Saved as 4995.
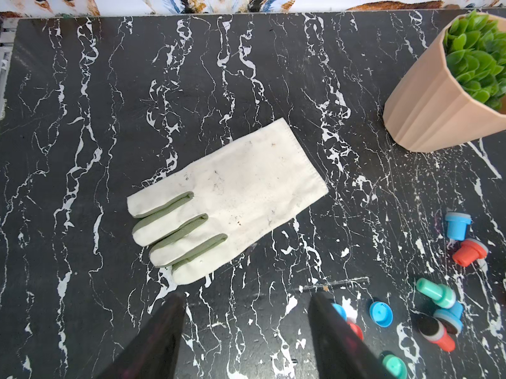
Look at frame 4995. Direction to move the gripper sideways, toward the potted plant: right.
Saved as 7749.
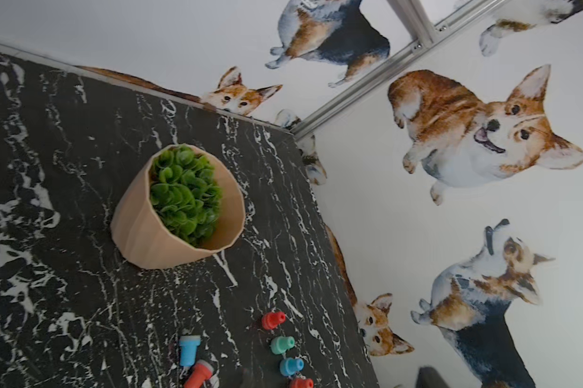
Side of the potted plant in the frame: left.
